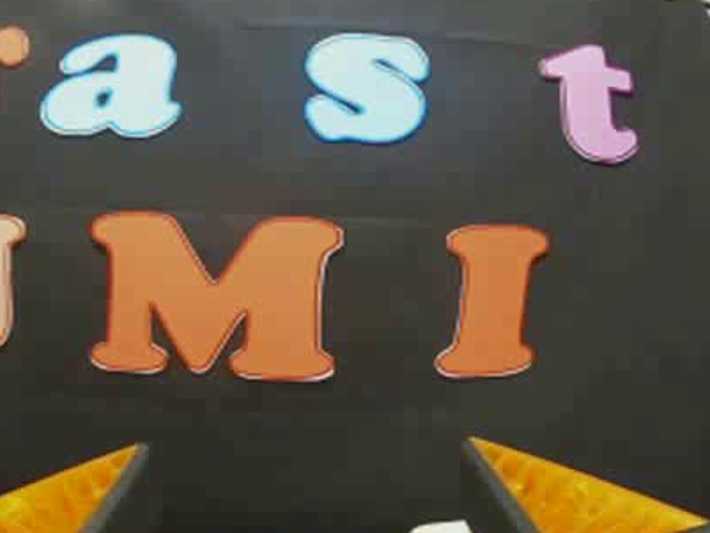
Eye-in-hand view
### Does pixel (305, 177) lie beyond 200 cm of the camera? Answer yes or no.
No.

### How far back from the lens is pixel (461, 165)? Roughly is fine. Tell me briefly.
Depth: 90 cm.

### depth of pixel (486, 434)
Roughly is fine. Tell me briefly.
Somewhere near 89 cm.

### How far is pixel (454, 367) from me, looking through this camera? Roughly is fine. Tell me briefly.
88 cm or so.

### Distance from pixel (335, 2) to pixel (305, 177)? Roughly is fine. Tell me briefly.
Approximately 36 cm.

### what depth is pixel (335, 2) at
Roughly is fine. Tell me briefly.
Approximately 89 cm.

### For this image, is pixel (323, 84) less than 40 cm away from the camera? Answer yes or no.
No.

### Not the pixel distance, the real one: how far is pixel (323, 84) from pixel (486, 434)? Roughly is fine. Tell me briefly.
Estimated: 69 cm.

